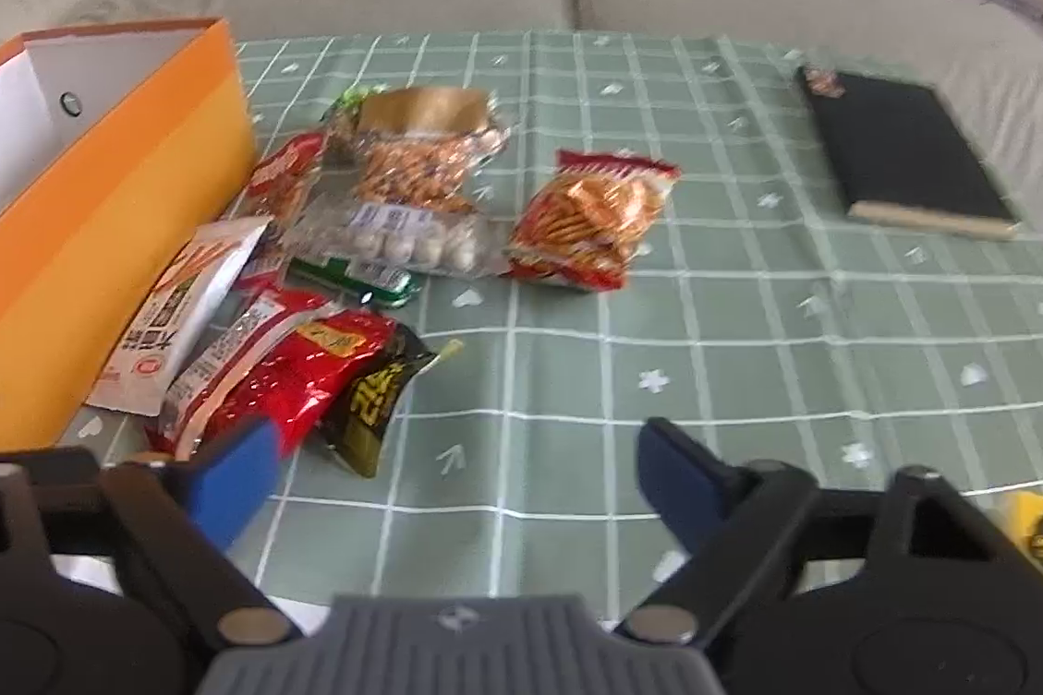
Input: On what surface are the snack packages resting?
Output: A green checked cloth
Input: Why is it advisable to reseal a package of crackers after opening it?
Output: Resealing the package keeps out moisture and helps the crackers remain crisp.
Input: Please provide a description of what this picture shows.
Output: A two-jawed gripper faces an assortment of packaged snacks, an open orange box and a black, book-like object, all resting on a green cloth with white lines.
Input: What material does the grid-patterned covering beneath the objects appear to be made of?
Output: It appears to be made of fabric.
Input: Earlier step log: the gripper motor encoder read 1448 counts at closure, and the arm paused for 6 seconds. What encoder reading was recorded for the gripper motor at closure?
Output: 1448 counts
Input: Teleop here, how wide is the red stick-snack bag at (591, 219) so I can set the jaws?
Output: 6.1 centimetres
